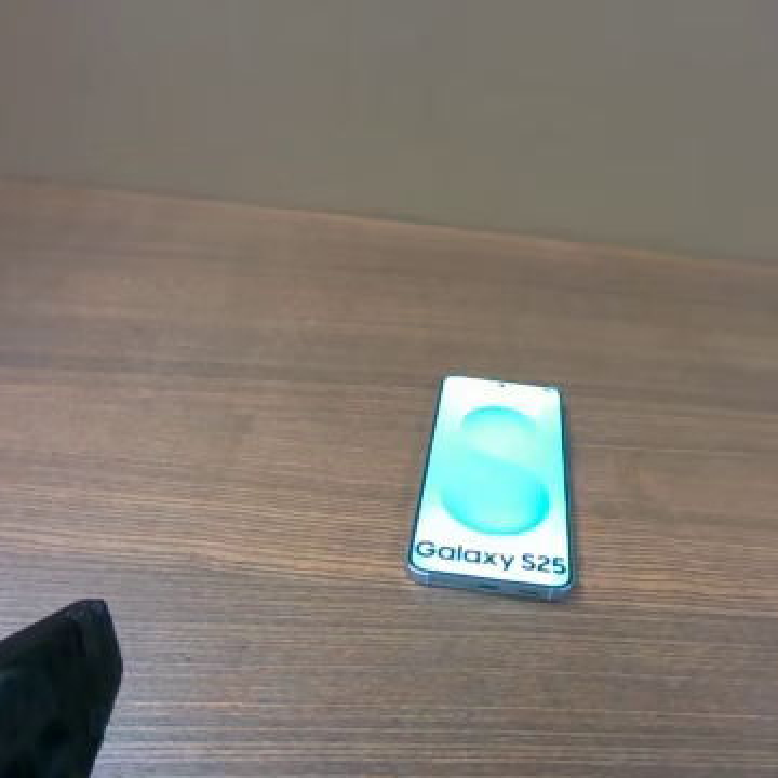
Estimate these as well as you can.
**Question:** Are my finger tips less than 9 centimetres off from the phone at [493, 517]? True or false?
**Answer:** false

